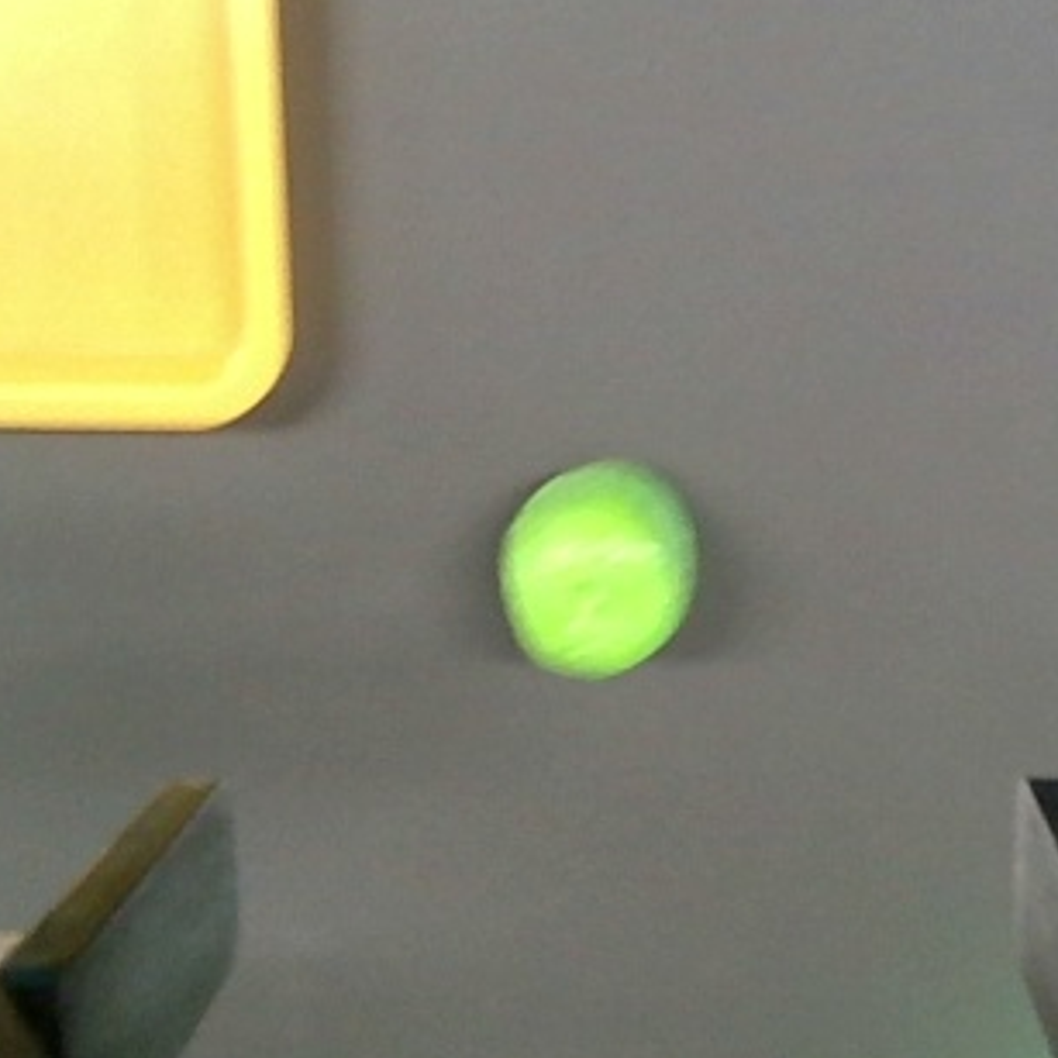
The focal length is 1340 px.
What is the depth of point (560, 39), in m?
0.509
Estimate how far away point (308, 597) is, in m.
0.552
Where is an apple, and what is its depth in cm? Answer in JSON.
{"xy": [601, 570], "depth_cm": 48.2}
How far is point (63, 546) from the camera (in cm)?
54.5
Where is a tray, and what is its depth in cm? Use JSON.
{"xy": [260, 43], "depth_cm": 48.1}
